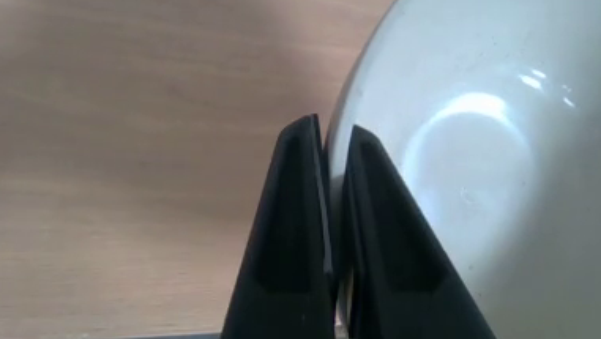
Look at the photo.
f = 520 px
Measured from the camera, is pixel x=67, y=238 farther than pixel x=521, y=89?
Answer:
yes
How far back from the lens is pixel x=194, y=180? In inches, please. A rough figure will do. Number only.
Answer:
9
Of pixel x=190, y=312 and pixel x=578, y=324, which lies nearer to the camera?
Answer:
pixel x=578, y=324
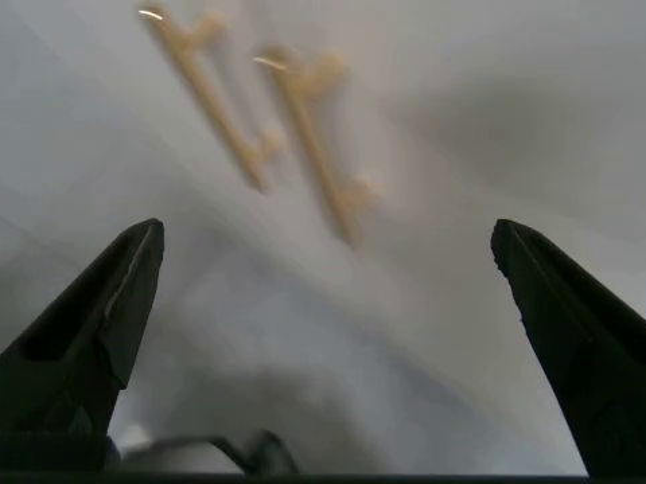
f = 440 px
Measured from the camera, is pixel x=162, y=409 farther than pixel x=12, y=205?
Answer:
yes
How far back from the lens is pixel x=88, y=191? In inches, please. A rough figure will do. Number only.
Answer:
26
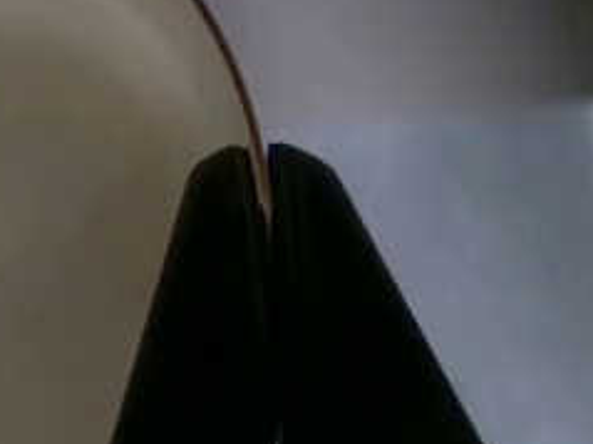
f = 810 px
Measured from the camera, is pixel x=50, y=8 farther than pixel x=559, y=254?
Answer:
no
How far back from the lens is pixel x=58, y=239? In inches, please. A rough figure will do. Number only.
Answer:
6
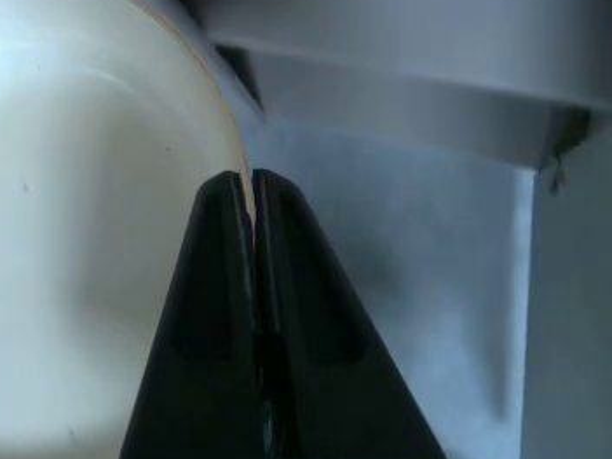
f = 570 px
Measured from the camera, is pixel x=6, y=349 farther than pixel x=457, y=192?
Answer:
no
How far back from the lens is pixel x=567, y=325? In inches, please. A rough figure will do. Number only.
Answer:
24
